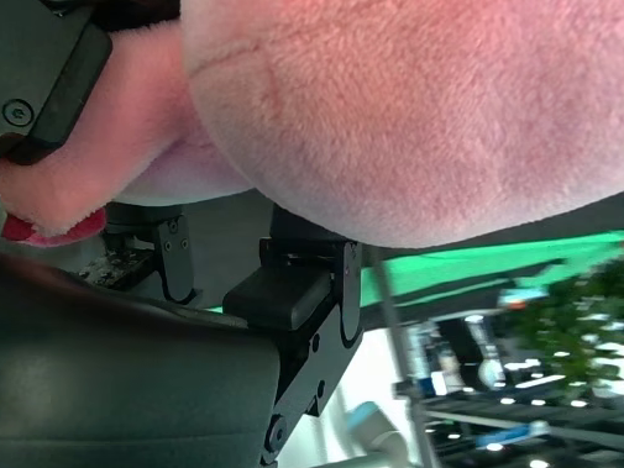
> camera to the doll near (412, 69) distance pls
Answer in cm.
Approx. 6.8 cm
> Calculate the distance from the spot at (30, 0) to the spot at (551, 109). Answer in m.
Approx. 0.074 m
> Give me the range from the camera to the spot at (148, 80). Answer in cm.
Approx. 7.7 cm
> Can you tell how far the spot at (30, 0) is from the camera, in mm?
Approx. 62 mm
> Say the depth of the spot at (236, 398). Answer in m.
Approx. 0.075 m
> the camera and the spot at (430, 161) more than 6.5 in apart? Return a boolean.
False
